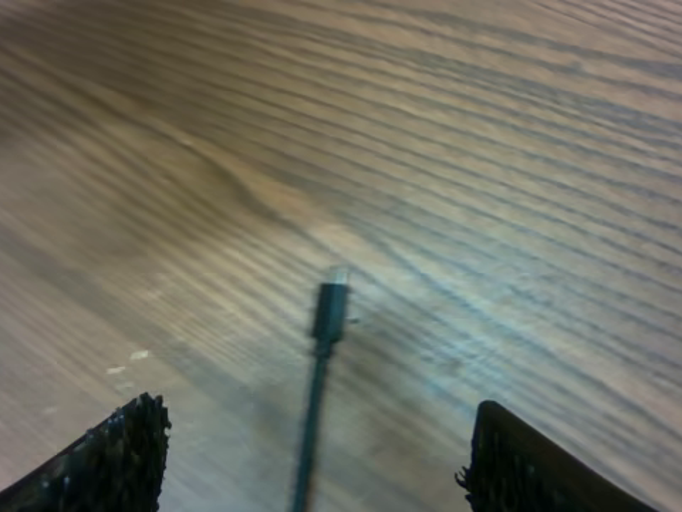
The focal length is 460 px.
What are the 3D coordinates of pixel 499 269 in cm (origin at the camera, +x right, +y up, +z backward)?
(5.8, -0.5, -17.0)

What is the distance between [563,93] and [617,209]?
0.169 ft

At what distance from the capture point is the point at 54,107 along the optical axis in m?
0.200

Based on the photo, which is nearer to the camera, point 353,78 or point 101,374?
point 101,374

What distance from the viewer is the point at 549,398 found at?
15.9 centimetres

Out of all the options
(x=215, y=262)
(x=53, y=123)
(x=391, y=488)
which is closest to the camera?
(x=391, y=488)

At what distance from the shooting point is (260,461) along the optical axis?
0.159 m

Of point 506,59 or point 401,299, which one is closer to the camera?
point 401,299

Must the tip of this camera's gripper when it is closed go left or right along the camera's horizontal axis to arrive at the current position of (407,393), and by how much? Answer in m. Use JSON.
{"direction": "right", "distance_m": 0.026}

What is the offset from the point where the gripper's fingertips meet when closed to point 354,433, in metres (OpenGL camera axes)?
(0.008, -0.027, -0.065)

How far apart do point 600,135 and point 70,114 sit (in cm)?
22.2

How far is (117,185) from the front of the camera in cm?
18.9

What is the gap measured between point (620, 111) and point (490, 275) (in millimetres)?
85

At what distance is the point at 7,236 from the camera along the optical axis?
0.613ft

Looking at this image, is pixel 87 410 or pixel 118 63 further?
pixel 118 63

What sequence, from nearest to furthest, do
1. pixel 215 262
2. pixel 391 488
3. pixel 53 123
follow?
pixel 391 488
pixel 215 262
pixel 53 123

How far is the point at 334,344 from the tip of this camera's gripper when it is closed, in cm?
7.3

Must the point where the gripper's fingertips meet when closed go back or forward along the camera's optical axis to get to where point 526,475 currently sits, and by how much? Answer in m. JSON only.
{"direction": "back", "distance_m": 0.023}

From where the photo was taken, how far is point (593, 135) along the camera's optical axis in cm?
18.1

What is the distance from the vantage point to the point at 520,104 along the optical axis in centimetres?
18.6

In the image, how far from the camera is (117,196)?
0.615 feet

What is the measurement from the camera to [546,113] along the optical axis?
0.604 feet

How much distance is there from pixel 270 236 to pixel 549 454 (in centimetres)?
12.9

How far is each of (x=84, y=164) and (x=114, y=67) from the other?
4.8cm

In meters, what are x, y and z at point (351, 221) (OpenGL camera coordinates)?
(0.004, 0.013, -0.178)

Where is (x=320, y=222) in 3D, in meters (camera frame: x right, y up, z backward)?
(-0.008, 0.013, -0.179)

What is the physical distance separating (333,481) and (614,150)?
16.1cm
